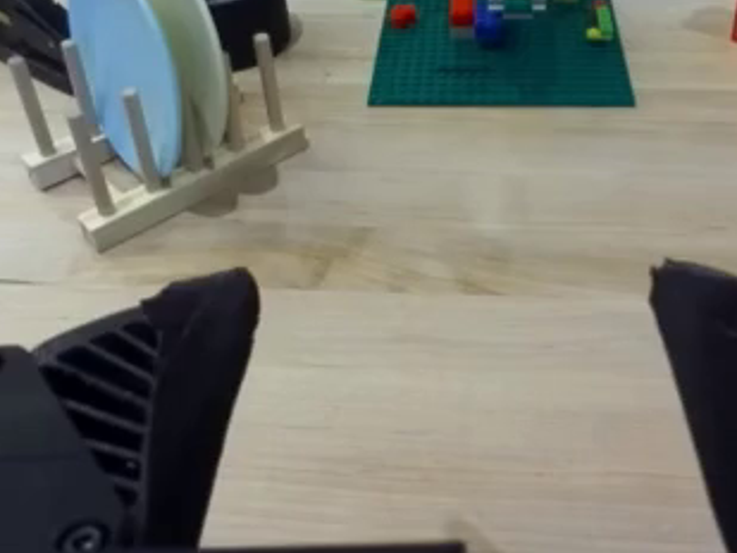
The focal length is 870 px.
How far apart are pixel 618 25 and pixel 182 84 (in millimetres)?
310

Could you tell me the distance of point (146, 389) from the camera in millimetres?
149

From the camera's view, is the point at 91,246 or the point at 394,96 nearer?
the point at 91,246

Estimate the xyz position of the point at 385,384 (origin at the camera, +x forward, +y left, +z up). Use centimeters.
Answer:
(36.6, -0.7, -4.5)

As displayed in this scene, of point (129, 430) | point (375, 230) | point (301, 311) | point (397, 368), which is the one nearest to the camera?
point (129, 430)

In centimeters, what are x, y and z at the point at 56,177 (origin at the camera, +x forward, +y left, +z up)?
(48.3, 16.6, 5.4)

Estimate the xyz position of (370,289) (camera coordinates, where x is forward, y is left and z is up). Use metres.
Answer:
(0.408, -0.002, -0.006)

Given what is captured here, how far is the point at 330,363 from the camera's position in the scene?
1.239 ft

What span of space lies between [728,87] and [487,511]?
32.6 cm

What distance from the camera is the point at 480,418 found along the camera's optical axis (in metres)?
0.350

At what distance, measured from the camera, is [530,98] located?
1.677 feet

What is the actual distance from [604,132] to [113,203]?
0.267m

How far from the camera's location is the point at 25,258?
44.3 cm

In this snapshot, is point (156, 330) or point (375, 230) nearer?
point (156, 330)

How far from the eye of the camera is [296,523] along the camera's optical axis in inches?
12.78

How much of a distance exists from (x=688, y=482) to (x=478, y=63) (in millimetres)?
311

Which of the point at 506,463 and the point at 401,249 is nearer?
the point at 506,463

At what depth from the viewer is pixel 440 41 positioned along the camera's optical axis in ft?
1.855

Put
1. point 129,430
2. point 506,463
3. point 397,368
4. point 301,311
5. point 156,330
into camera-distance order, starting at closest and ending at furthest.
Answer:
point 129,430 < point 156,330 < point 506,463 < point 397,368 < point 301,311

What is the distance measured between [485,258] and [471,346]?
0.186 feet

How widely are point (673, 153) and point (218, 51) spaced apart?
0.811 ft

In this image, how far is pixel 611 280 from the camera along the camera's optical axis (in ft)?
1.308

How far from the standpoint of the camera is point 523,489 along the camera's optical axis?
1.066 ft
